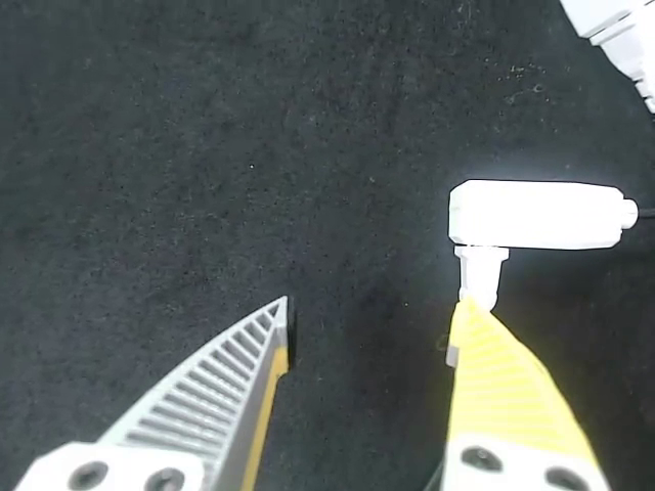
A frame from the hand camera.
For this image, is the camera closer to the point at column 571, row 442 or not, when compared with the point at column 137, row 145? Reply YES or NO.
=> YES
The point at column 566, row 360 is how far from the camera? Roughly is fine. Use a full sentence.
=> The point at column 566, row 360 appears at a camera distance of 17 centimeters.
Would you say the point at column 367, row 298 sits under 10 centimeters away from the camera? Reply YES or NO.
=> NO
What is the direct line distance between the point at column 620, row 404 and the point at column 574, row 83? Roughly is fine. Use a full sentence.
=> The 3D distance between the point at column 620, row 404 and the point at column 574, row 83 comes to 12 centimeters.
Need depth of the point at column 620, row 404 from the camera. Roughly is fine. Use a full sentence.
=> The camera sees the point at column 620, row 404 at a depth of 17 centimeters.
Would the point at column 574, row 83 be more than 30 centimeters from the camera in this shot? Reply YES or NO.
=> NO
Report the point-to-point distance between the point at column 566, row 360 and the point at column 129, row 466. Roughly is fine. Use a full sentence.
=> As the crow flies, the point at column 566, row 360 to the point at column 129, row 466 is 15 centimeters.
